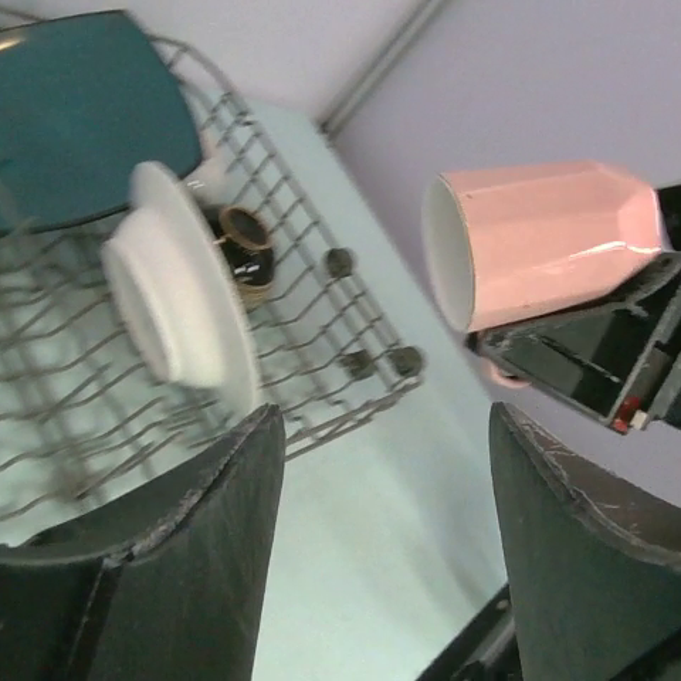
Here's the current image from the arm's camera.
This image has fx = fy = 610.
Prompt: Which way in the image, up or down, should the robot move the dish rack at (56, 426) to put it at the white plate at (165, 263)?
Response: up

Prompt: Tell me the move, in the camera's own directions (left/right, up/down, forward/back), that brings the dish rack at (56, 426) to where the mug at (541, 233) is.
Response: right: 11.7 inches, up: 4.3 inches and back: 4.3 inches

Prompt: Would shifting the white plate at (165, 263) to the right be the way to align it with the stationary gripper? Write 1 for yes and 0 for no.
Response: 1

